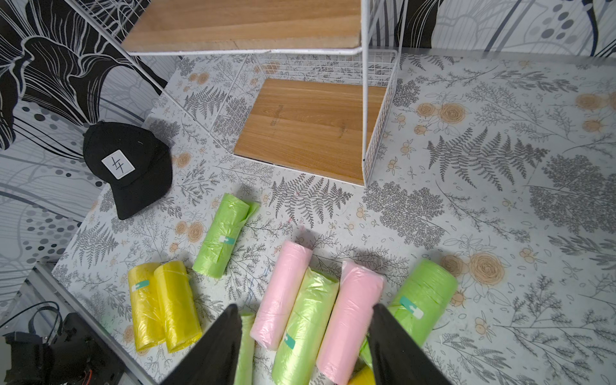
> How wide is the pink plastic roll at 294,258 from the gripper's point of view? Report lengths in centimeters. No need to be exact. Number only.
4
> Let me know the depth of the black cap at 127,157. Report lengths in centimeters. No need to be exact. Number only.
49
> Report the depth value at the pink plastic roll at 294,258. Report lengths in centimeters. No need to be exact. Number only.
33
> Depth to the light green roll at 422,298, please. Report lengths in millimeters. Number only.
265
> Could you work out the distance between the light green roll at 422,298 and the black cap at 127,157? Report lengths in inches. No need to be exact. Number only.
24
